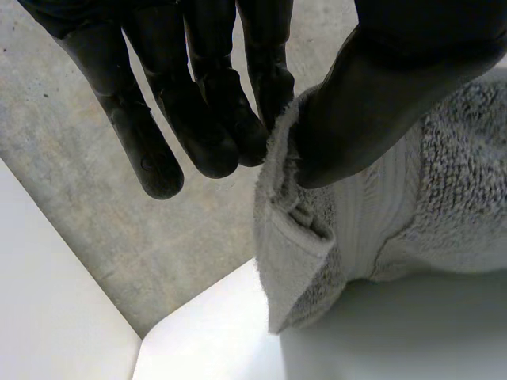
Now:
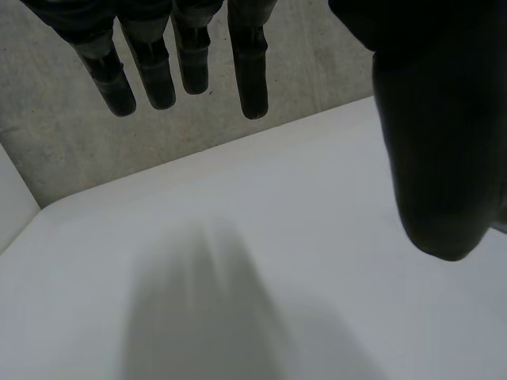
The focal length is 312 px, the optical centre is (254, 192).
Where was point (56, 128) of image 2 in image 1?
[142, 264]
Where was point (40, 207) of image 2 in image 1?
[140, 337]
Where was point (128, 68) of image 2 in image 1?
[189, 198]
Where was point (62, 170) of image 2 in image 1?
[152, 298]
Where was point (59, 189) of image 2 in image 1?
[152, 316]
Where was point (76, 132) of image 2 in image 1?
[158, 263]
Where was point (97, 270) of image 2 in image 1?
out of view
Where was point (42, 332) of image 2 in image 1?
out of view
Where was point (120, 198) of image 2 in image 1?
[210, 317]
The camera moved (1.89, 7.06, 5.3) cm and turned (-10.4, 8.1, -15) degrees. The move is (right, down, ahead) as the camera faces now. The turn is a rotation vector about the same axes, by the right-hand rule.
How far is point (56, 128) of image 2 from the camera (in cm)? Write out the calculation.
Match in image 1: (142, 264)
Lens distortion: small
Corrected for the turn = (142, 264) rotated by (10.4, -8.1, 15) degrees = (84, 171)
Shift in y = 171 − 128 = 43 px
Pixels from centre = 171 − 192 = -21 px
Depth = (focal length × move down − pixels from centre × move ahead) / shift = (312 × 7.06 − (-21) × 5.3) / 43 = (2202.72 − (-111.3)) / 43 = 2314.02 / 43 = 53.8 cm
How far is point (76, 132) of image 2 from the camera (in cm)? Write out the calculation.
Match in image 1: (158, 263)
Lens distortion: small
Corrected for the turn = (158, 263) rotated by (10.4, -8.1, 15) degrees = (101, 174)
Shift in y = 174 − 132 = 42 px
Pixels from centre = 174 − 192 = -18 px
Depth = (focal length × move down − pixels from centre × move ahead) / shift = (312 × 7.06 − (-18) × 5.3) / 42 = (2202.72 − (-95.4)) / 42 = 2298.12 / 42 = 54.7 cm
